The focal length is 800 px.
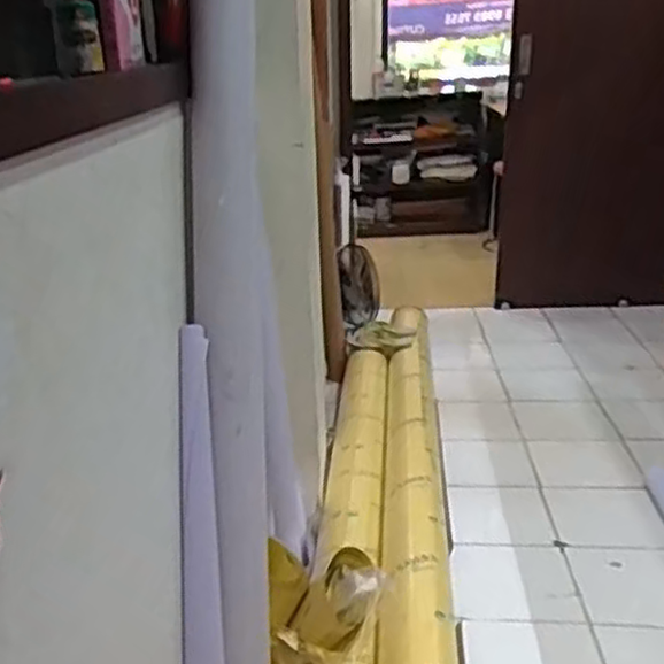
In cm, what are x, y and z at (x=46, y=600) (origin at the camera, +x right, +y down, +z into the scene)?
(-25.5, 24.0, 68.1)

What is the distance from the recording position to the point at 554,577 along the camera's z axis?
1939 mm

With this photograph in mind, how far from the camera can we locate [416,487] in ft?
6.76

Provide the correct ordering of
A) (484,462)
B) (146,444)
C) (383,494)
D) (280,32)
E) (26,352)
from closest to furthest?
(26,352)
(146,444)
(280,32)
(383,494)
(484,462)

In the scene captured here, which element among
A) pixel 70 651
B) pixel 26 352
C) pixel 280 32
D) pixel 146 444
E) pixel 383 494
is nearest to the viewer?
pixel 26 352

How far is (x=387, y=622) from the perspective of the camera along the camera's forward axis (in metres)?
1.62

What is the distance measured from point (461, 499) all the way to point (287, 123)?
1.10 metres

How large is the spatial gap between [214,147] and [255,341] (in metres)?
0.31

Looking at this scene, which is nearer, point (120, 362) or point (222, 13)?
point (120, 362)

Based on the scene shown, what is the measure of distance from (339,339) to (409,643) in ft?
5.00

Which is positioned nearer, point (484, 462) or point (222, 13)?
point (222, 13)

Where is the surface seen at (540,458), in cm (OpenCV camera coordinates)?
(60.3, 37.5, 240.6)

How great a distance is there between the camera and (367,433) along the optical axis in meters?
2.33

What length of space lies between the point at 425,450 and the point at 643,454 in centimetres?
67.8

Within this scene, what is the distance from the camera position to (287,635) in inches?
54.27

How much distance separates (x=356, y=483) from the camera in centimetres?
203.7

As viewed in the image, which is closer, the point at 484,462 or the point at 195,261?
the point at 195,261

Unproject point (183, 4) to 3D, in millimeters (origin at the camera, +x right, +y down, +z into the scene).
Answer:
(-232, -503, 1271)

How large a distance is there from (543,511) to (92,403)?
162.5 cm

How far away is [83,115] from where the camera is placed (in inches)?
37.03

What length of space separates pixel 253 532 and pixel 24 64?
75.0 centimetres

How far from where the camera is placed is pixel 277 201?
1745 millimetres

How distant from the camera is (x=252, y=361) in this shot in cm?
124.9
